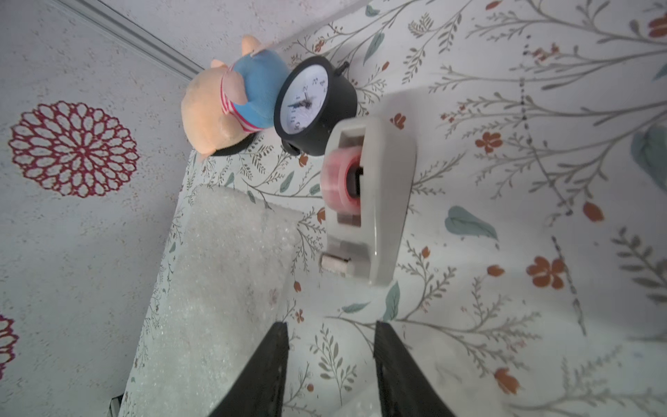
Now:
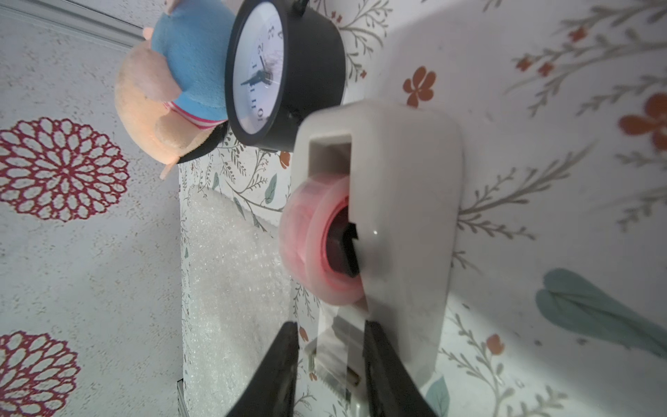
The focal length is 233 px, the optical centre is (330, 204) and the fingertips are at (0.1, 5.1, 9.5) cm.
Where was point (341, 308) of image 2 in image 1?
[345, 234]
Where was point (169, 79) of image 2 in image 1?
[243, 91]
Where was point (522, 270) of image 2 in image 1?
[439, 209]
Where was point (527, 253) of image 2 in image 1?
[441, 201]
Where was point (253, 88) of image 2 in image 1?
[294, 110]
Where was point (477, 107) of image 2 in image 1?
[423, 134]
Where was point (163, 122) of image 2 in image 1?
[225, 118]
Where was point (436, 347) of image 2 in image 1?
[395, 264]
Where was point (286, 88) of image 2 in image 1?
[325, 110]
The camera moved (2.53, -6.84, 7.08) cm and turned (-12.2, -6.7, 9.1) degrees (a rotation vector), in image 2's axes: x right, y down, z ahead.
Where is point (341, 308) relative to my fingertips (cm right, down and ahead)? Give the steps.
In image 1: (345, 234)
Lens distortion: small
With the camera's turn undone = (345, 234) rotated by (12.2, 6.7, -9.1) degrees = (373, 179)
Parallax in y = 179 − 308 = -129 px
Pixels from centre = 179 − 204 = -25 px
Depth = (focal length × move down − pixels from centre × move ahead) / parallax = (233 × (-6.84) − (-25) × 7.08) / (-129) = (-1593.72 − (-177)) / (-129) = -1416.72 / (-129) = 11.0 cm
Right of the camera ≈ 0.5 cm
Down from the camera ≈ 4.5 cm
Offset = (right, down, depth) − fingertips = (0.5, 4.5, 11.0) − (0.1, 5.1, 9.5) = (0.4, -0.6, 1.5) cm
Is that point where the fingertips would close? maybe
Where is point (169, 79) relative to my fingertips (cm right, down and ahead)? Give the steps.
In image 1: (243, 91)
Lens distortion: small
With the camera's turn undone = (243, 91) rotated by (12.2, 6.7, -9.1) degrees = (242, 44)
Parallax in x = 242 − 169 = 73 px
Pixels from centre = 242 − 330 = -88 px
Depth = (focal length × move right − pixels from centre × move ahead) / parallax = (233 × 2.53 − (-88) × 7.08) / 73 = (589.49 − (-623.04)) / 73 = 1212.53 / 73 = 16.6 cm
Right of the camera ≈ -11.5 cm
Down from the camera ≈ -8.3 cm
Offset = (right, down, depth) − fingertips = (-11.5, -8.3, 16.6) − (0.1, 5.1, 9.5) = (-11.6, -13.4, 7.1) cm
Is that point where the fingertips would close? no
